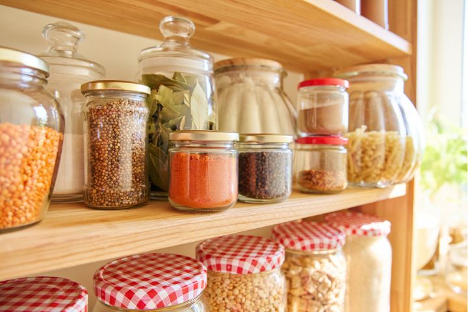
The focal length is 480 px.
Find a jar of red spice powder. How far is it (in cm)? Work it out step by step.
Location: (203, 170)
Opposite edges: (202, 212), (203, 130)
Span in pixels = √((203 − 202)² + (212 − 130)²) = 82 px
Actual span ≈ 8.7 cm
Depth = focal length × actual span ÷ span in pixels = 480 × 8.7 ÷ 82 = 50.9 cm
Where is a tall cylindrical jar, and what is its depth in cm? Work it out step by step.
Location: (70, 102)
Opposite edges: (66, 23), (73, 201)
Span in pixels = √((73 − 66)² + (201 − 23)²) = 178 px
Actual span ≈ 20.7 cm
Depth = focal length × actual span ÷ span in pixels = 480 × 20.7 ÷ 178 = 55.8 cm
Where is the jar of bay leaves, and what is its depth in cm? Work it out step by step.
Location: (175, 93)
Opposite edges: (164, 195), (182, 17)
Span in pixels = √((182 − 164)² + (195 − 17)²) = 179 px
Actual span ≈ 22.3 cm
Depth = focal length × actual span ÷ span in pixels = 480 × 22.3 ÷ 179 = 59.8 cm
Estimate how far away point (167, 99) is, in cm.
58.4
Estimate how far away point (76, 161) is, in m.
0.55
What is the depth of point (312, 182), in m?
0.69
